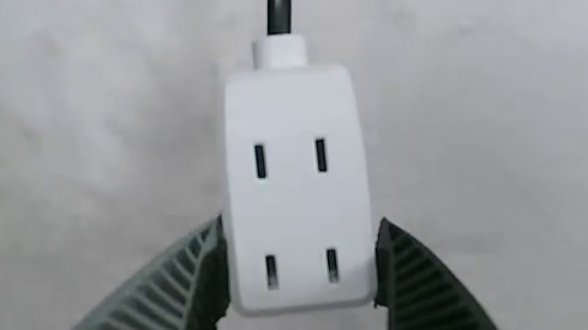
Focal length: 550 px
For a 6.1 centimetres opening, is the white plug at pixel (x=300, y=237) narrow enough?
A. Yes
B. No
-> A
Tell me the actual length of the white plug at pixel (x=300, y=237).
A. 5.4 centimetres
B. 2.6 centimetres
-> A
